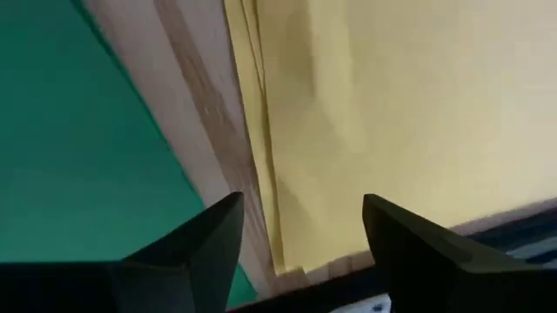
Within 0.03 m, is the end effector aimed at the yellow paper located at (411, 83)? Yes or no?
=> No.
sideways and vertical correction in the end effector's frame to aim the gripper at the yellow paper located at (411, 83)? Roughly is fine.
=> Right by 5 cm; up by 4 cm.
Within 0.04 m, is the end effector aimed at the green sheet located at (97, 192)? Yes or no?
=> No.
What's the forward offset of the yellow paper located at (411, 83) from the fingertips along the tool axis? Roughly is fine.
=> 3 cm.
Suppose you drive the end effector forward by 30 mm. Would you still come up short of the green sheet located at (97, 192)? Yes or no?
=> No.
